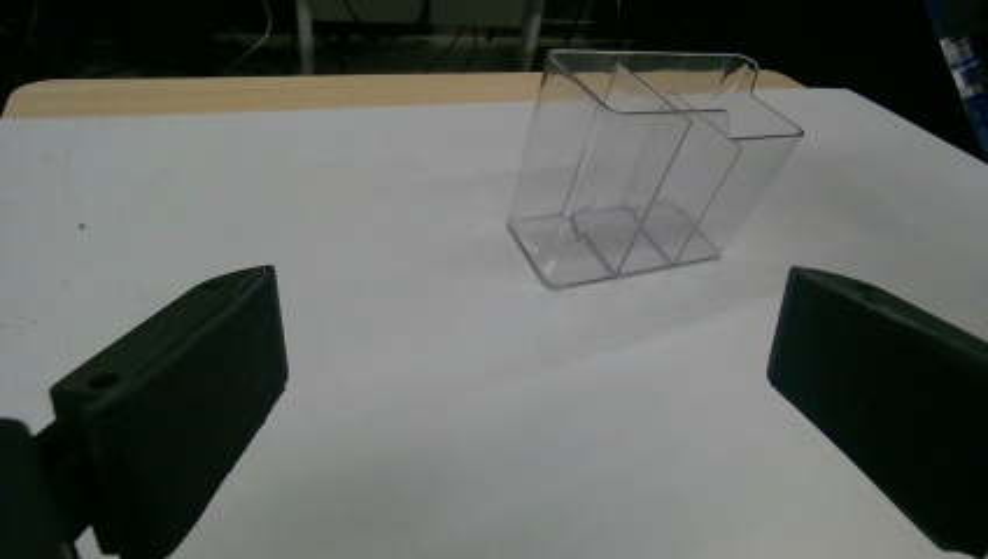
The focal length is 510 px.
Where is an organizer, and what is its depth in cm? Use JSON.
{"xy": [660, 147], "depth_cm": 21.8}
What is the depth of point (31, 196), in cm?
24.9
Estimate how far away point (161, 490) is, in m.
0.06
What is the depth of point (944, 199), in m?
0.42
